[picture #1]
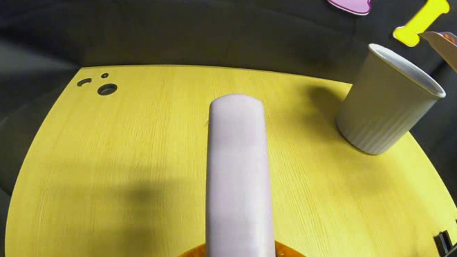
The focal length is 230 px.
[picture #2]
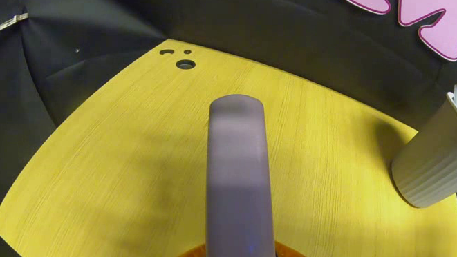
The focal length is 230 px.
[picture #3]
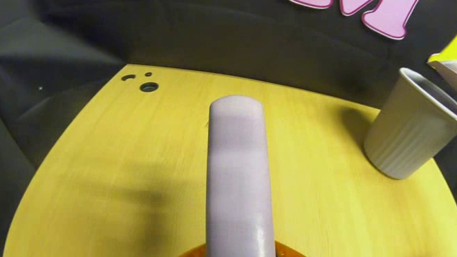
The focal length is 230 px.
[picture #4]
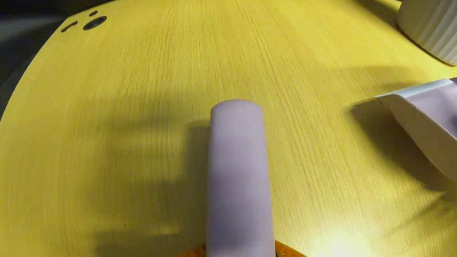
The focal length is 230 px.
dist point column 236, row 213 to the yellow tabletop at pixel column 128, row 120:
15.6 cm
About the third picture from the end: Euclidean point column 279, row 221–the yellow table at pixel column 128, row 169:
26.9 cm
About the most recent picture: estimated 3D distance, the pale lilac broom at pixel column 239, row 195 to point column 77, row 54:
36.1 cm
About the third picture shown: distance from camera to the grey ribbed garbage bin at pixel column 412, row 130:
34.6 cm
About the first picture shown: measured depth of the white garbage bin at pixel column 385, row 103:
38.0 cm
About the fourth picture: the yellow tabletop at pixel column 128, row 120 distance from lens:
20.5 cm
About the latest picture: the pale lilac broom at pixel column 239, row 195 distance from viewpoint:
11.0 cm
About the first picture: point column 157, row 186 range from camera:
33.7 cm
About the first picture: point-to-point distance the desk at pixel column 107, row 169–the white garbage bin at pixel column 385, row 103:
56.4 cm
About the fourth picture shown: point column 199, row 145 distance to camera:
18.7 cm
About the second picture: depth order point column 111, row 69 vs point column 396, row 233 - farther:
point column 111, row 69
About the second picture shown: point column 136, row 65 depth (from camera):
56.5 cm
